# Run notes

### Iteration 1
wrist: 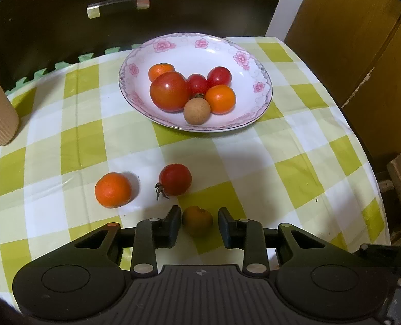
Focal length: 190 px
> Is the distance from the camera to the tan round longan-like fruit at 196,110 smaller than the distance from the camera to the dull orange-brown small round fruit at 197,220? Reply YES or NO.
NO
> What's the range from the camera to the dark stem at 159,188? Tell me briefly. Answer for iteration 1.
Roughly 160 mm from the viewpoint.
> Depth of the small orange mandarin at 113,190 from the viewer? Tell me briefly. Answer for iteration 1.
Depth: 142 mm.

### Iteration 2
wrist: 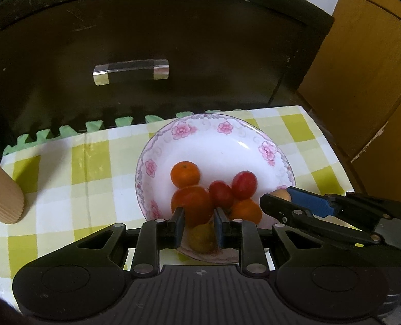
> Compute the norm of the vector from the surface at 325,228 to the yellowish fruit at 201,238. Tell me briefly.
About 103 mm apart.
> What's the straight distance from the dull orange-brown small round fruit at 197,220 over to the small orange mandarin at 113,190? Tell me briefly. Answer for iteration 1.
73 mm or so.
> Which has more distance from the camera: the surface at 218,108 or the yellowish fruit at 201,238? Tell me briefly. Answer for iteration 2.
That would be the surface at 218,108.
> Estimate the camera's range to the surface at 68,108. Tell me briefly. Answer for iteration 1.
The surface at 68,108 sits about 196 mm away.
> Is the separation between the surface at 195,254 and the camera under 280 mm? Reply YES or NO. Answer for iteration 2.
YES
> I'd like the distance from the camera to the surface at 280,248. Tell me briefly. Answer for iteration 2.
Depth: 77 mm.
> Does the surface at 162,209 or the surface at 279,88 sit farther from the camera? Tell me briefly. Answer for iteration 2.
I think the surface at 279,88.
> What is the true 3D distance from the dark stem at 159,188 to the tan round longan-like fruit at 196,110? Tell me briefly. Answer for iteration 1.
Just about 82 mm.
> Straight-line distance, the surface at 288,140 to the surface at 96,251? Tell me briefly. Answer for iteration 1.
My estimate is 231 mm.
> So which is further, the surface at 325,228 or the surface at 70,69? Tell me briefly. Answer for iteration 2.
The surface at 70,69 is the farther one.
